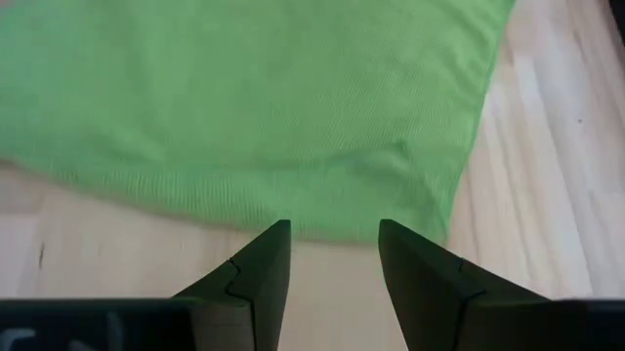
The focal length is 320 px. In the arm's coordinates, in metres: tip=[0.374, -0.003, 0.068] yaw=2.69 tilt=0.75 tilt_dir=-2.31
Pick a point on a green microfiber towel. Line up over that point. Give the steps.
Green microfiber towel: pixel (241, 113)
Where the gripper would land: (293, 256)
Error right in the picture ~ -0.036 m
Error up in the picture ~ 0.085 m
Picture right, in the arm's axes = (cos(yaw), sin(yaw)) = (cos(2.69), sin(2.69)) = (-0.900, 0.436)
Picture up, in the arm's axes = (-sin(yaw), cos(yaw)) = (-0.436, -0.900)
Move = error right * picture right + error up * picture up = -0.036 * (-0.900, 0.436) + 0.085 * (-0.436, -0.900) = (-0.005, -0.092) m
Goal = tip + move = (0.374, -0.003) + (-0.005, -0.092) = (0.369, -0.095) m
Length of the move = sqrt((-0.005)**2 + (-0.092)**2) = 0.092 m
Lined up to begin with (within 0.02 m)? 0.092 >= 0.02, so no
